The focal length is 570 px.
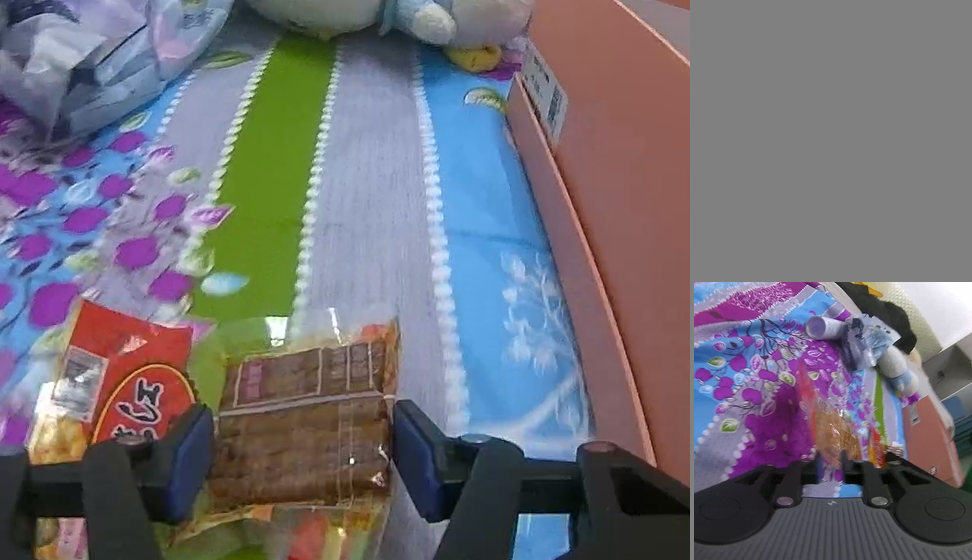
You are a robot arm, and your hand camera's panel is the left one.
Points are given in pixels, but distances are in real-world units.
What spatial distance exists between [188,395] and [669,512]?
12.8 centimetres

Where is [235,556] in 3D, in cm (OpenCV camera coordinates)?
(-2.5, 6.8, 12.5)

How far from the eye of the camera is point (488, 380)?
205mm

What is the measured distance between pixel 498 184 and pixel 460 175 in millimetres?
21

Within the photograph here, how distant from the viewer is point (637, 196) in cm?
17.8

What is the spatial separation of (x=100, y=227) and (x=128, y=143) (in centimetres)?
7.4

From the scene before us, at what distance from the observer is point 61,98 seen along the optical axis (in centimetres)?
25.2

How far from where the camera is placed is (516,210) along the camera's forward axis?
0.279 m

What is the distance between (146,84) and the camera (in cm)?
31.9

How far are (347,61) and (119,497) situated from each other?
369mm

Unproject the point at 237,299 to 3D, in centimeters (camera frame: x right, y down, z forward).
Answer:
(-4.2, 0.7, 22.1)

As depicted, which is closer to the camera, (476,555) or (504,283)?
(476,555)

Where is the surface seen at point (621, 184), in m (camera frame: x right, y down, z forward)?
(0.103, -0.035, 0.190)

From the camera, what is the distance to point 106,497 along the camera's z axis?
71 mm

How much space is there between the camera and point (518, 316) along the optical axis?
0.749 feet

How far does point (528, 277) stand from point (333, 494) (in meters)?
0.154

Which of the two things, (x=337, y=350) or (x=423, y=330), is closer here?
(x=337, y=350)

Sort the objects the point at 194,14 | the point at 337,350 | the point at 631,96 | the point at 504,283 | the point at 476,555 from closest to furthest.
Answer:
the point at 476,555 < the point at 337,350 < the point at 631,96 < the point at 504,283 < the point at 194,14

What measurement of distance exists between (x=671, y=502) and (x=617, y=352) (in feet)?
0.380

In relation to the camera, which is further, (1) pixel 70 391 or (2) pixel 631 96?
(2) pixel 631 96

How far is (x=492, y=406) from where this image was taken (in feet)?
0.645

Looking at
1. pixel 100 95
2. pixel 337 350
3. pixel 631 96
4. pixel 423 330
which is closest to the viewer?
pixel 337 350

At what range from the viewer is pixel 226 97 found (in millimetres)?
331
